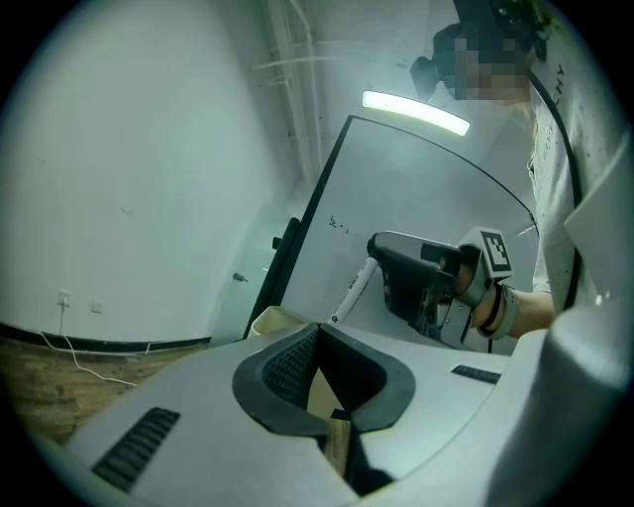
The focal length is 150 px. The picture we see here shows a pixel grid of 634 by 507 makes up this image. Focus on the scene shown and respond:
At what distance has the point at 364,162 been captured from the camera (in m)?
0.38

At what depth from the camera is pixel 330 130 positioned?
210.5cm

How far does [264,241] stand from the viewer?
2.35m

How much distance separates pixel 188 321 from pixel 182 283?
0.49 m

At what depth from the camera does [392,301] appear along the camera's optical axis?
0.637ft

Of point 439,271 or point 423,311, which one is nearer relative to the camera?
point 439,271

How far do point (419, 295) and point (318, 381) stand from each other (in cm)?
16.4

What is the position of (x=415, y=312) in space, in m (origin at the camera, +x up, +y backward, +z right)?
(-0.086, -0.182, 0.139)

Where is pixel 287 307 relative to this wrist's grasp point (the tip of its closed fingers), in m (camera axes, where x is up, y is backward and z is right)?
(-0.042, -0.136, -0.060)

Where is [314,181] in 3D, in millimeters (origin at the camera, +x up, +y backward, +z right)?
(1468, -2922, -65)

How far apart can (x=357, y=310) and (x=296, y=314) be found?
0.344 feet

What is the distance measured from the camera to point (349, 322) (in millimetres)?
241

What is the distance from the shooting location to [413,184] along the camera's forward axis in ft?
1.20

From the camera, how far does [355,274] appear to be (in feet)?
0.89

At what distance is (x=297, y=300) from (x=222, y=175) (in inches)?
67.01

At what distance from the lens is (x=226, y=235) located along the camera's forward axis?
1.62 meters

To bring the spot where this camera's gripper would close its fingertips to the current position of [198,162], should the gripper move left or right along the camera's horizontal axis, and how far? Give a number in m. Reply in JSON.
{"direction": "left", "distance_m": 1.083}

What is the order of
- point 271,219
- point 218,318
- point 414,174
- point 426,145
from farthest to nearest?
point 271,219
point 218,318
point 426,145
point 414,174

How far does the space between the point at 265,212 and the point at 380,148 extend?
208.0cm

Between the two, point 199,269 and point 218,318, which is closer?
point 199,269

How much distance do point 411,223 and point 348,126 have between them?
0.44 m

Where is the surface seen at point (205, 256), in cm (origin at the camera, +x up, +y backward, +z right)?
(-5.1, -140.8, -122.3)

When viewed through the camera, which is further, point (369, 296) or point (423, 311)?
point (369, 296)

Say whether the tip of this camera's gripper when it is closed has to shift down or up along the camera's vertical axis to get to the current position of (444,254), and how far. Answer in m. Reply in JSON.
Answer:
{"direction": "up", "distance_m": 0.050}

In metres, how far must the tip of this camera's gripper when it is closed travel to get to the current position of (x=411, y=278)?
0.13

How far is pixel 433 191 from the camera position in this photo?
0.36 meters

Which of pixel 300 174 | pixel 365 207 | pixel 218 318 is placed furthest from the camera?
pixel 300 174
